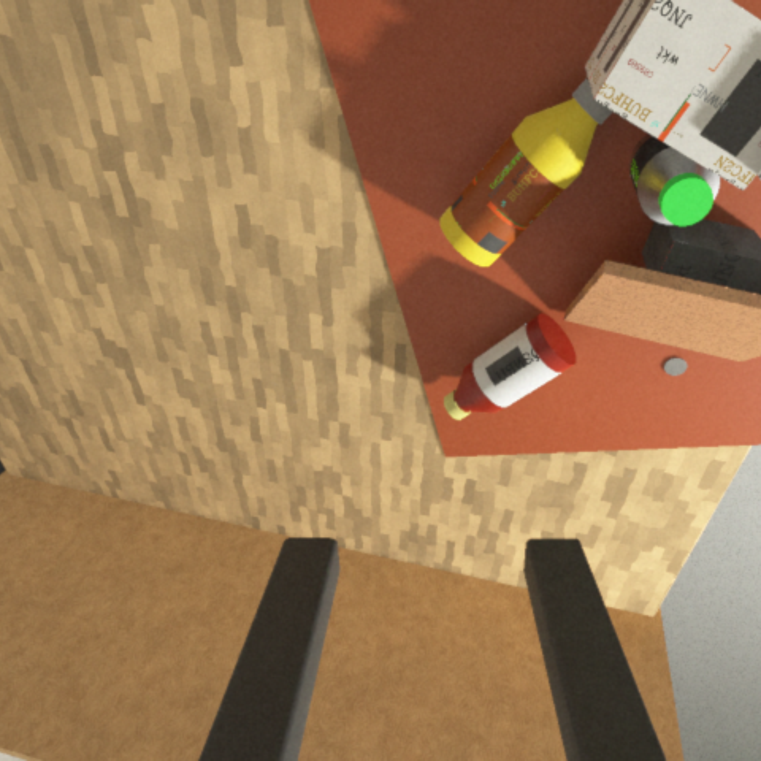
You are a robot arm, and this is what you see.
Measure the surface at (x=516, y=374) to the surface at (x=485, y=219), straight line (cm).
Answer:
15.0
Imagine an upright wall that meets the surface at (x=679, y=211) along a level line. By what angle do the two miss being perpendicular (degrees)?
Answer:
0
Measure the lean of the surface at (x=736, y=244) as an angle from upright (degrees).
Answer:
0
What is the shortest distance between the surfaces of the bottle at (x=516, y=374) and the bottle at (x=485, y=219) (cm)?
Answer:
6.9
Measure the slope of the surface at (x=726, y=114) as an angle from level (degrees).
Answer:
0
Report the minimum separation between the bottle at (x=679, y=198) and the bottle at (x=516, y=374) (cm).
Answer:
13.1
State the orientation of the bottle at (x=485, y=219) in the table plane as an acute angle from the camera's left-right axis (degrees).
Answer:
55
